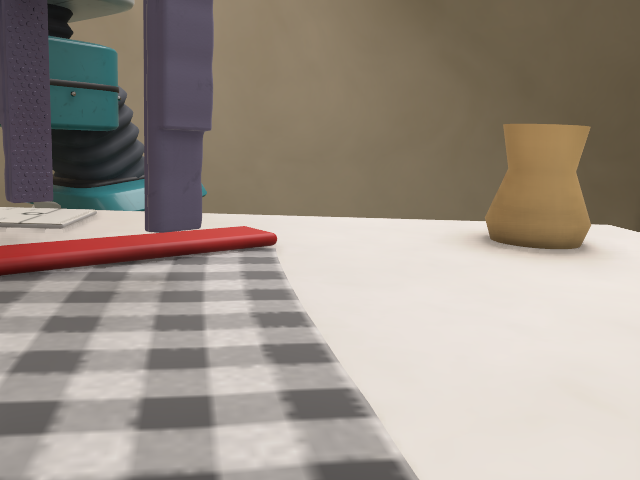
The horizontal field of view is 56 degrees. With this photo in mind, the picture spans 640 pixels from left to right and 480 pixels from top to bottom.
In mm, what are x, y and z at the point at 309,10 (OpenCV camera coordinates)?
(-37, -810, 2123)

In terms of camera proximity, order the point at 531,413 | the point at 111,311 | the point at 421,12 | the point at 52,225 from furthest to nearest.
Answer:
1. the point at 421,12
2. the point at 52,225
3. the point at 111,311
4. the point at 531,413

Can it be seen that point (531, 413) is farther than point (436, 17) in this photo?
No

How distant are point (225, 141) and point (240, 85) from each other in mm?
205

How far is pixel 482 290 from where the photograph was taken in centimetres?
27.1

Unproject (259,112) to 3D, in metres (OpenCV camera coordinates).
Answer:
(-0.218, -0.459, 2.166)

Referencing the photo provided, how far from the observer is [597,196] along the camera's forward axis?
2.32 m

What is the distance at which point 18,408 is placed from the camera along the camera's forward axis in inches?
5.37

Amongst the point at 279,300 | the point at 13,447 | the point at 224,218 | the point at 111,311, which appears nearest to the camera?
the point at 13,447

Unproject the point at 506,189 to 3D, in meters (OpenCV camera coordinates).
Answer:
(0.126, -0.034, 0.407)

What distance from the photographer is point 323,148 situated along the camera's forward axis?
2.21m

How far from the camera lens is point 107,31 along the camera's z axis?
207.9 cm

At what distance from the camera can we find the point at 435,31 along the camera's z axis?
217.0 centimetres

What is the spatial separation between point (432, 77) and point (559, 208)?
1.91 metres

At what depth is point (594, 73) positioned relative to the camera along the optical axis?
7.358 feet

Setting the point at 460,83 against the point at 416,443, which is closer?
the point at 416,443

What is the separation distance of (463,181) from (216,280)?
210.2 cm

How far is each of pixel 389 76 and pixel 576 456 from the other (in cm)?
216.2

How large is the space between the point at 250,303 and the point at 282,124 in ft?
6.57

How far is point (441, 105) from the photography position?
7.269ft

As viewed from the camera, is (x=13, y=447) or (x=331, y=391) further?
(x=331, y=391)

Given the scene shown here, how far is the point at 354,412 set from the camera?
0.459ft

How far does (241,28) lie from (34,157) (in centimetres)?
190.0
